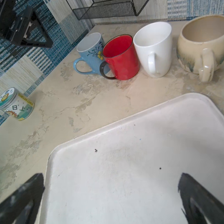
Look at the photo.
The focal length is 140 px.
To line the gripper up with the white tray near (x=152, y=153), it needs to move 7.9 centimetres right.
Moving straight along its axis, the tool tip reaches the level of the white tray near (x=152, y=153) after 13.4 centimetres.
